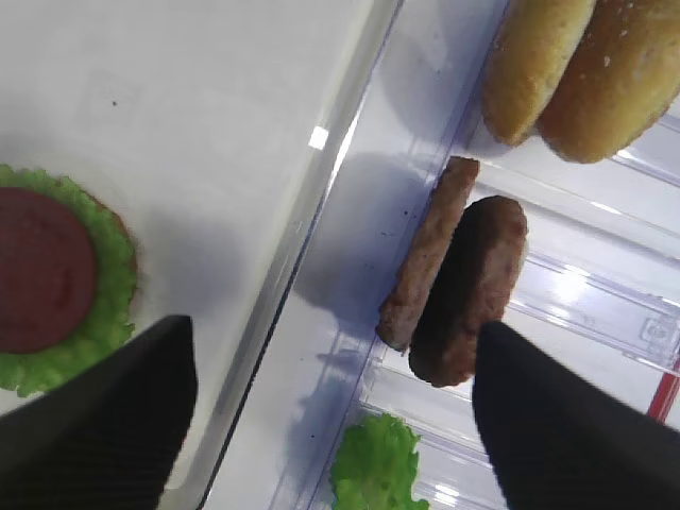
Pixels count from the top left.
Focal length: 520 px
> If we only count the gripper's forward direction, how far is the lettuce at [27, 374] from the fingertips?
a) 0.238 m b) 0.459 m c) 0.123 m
c
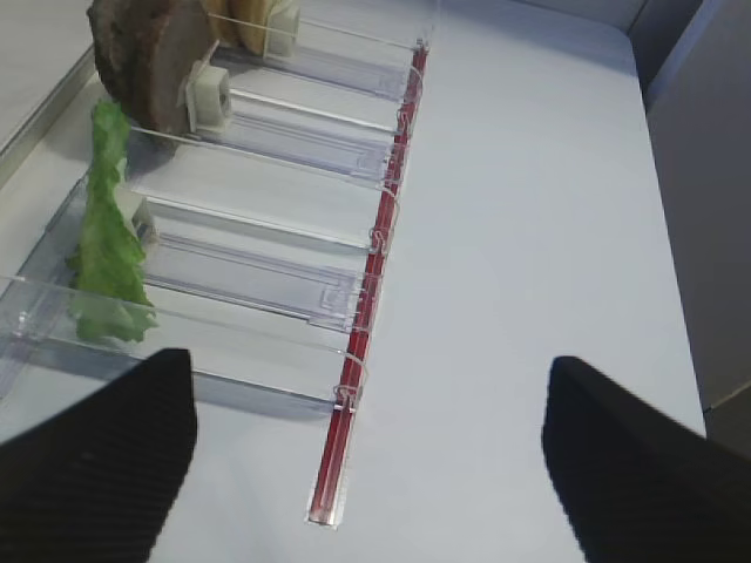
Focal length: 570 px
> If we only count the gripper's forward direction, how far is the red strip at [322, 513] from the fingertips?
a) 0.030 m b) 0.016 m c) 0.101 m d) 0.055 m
c
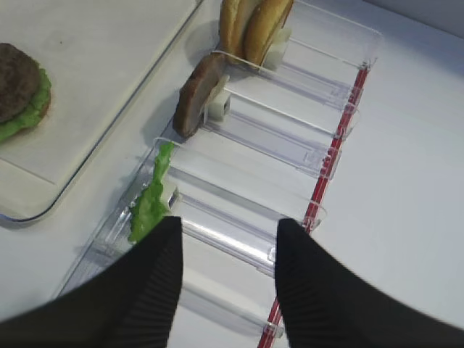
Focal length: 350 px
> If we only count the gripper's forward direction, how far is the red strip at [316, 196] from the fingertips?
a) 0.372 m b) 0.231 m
b
